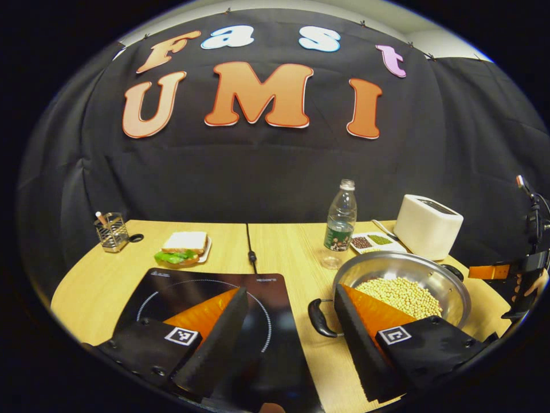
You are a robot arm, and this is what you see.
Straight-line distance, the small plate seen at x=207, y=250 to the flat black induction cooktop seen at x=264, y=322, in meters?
0.311
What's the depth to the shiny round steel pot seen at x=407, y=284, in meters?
0.270
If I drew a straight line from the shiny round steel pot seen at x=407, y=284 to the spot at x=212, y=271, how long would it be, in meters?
0.438
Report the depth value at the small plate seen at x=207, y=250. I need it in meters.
0.473
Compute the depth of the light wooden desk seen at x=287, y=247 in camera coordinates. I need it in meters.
0.479
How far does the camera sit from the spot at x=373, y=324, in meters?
0.073
